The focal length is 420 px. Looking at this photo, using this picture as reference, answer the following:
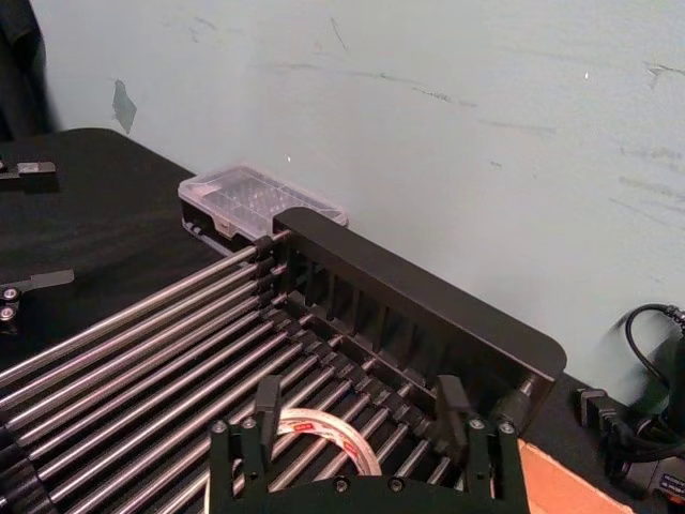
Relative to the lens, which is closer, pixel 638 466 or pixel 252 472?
pixel 252 472

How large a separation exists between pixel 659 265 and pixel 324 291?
0.736ft

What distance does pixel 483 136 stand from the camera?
295mm

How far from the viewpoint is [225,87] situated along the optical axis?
455mm

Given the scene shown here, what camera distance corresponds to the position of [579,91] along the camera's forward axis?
248mm

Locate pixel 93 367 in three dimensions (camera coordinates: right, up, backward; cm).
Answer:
(-14.9, -6.2, -24.7)

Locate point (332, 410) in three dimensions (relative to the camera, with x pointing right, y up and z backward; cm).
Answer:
(-0.9, -10.0, -28.7)

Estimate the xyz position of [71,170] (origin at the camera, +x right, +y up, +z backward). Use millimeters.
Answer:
(-361, 122, -551)

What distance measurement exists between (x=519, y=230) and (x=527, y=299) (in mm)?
58

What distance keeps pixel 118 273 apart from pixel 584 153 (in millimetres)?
392

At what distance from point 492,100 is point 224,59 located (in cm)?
29.3

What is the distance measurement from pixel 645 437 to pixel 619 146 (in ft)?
0.58

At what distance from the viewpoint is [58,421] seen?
0.770 feet

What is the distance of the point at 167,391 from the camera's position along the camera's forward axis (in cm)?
27.5

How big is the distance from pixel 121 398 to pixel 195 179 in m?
0.25

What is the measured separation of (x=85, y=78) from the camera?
26.59 inches

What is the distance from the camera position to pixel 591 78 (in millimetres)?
241

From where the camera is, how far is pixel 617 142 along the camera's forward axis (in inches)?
9.69

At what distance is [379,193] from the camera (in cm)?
37.8

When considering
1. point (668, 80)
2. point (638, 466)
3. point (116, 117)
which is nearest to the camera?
point (668, 80)

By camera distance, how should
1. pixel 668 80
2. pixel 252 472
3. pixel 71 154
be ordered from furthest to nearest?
pixel 71 154, pixel 668 80, pixel 252 472

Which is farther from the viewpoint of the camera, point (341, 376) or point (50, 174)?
point (341, 376)

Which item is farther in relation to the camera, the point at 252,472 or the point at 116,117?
the point at 116,117
